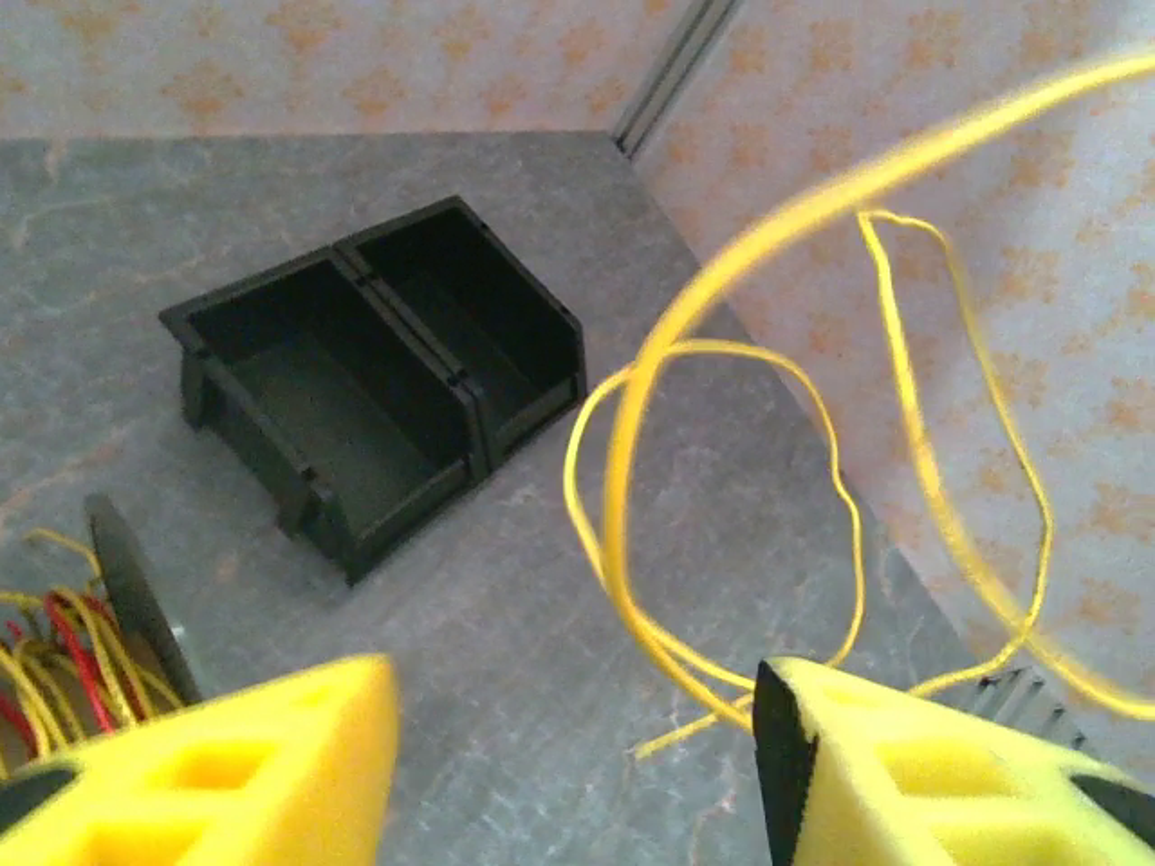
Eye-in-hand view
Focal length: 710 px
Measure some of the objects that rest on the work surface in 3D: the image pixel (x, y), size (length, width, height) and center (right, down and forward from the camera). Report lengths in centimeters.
1. black plastic bin: [358, 433], [17.3, 12.0, 7.9], [-15.4, -1.0, 44.4] cm

